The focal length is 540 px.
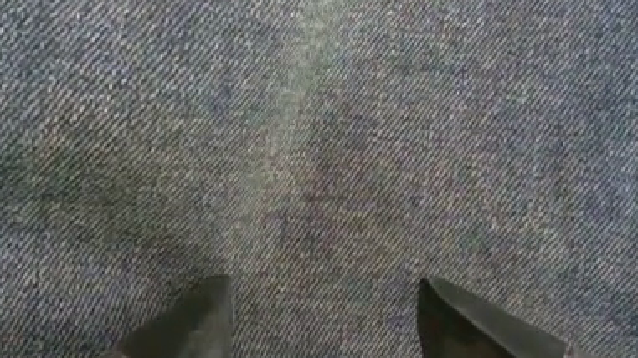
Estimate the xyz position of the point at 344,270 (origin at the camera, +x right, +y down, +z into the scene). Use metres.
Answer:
(0.005, 0.021, 0.123)

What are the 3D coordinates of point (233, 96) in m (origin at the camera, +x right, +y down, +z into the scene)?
(-0.019, -0.018, 0.119)

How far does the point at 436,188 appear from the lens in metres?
0.132

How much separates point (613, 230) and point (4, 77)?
14.2 cm

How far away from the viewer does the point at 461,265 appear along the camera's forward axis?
131mm

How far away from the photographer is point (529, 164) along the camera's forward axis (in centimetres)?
13.7

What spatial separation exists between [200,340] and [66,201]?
0.155 feet

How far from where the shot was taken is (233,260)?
0.380 ft

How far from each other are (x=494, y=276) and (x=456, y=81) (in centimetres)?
4.8

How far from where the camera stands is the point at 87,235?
0.106 m

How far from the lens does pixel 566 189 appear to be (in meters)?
0.137

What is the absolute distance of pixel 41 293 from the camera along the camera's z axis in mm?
102

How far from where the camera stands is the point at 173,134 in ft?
0.373

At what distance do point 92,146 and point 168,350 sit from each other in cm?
5.4

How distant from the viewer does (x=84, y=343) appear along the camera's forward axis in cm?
10.4

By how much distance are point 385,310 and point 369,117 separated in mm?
45

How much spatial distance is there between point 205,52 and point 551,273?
0.097 m

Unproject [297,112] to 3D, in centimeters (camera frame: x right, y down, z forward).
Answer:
(-0.5, -1.5, 12.3)
